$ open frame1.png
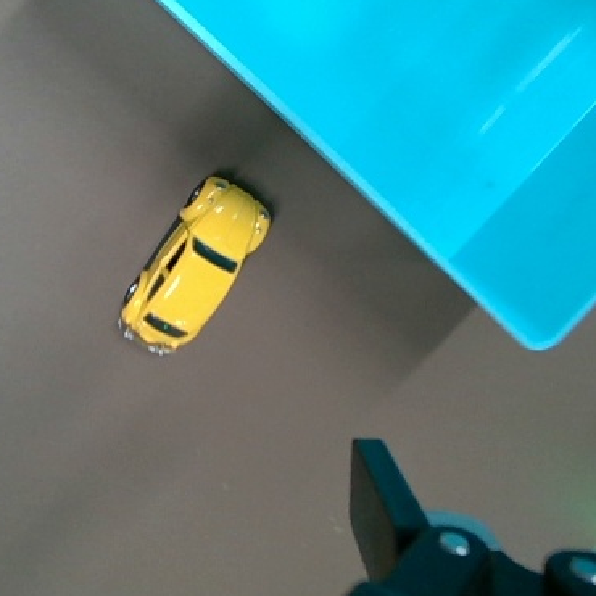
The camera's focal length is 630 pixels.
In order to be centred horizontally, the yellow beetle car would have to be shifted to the right.
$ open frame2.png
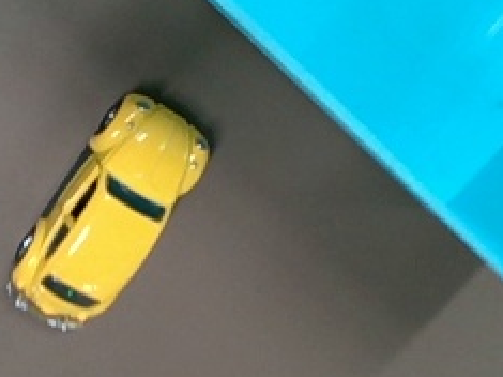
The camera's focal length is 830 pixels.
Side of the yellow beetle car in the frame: left.
